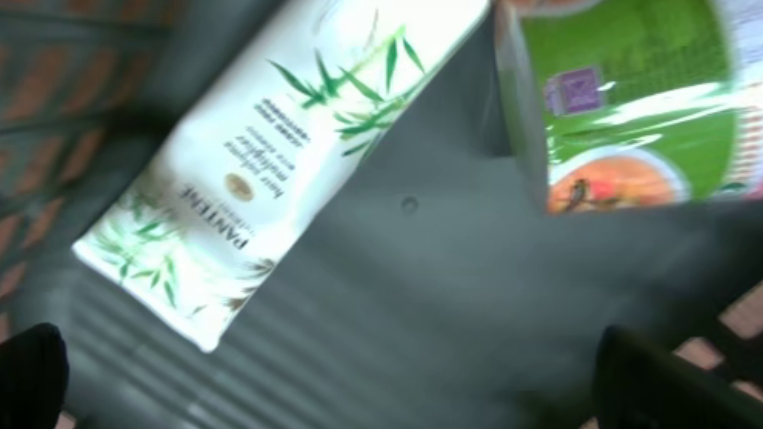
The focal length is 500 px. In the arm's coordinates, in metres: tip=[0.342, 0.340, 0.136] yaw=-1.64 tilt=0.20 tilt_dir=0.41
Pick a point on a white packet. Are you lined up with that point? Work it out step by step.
White packet: at (266, 146)
Spot straight below the gripper: (346, 180)
Offset right in the image ≈ -0.026 m
Offset up in the image ≈ 0.022 m
Image right, in the arm's axes = (cos(yaw), sin(yaw)) = (cos(-1.64), sin(-1.64)) = (-0.069, -0.998)
Image up, in the arm's axes = (-sin(yaw), cos(yaw)) = (0.998, -0.069)
Move = offset right × image right + offset up × image up = -0.026 × (-0.069, -0.998) + 0.022 × (0.998, -0.069) = (0.024, 0.024) m
Target = tip + move = (0.342, 0.340) + (0.024, 0.024) = (0.366, 0.364) m
Distance to move = √(0.024² + 0.024²) = 0.034 m
Lined up (within 0.02 m)? 0.034 ≥ 0.02, so no
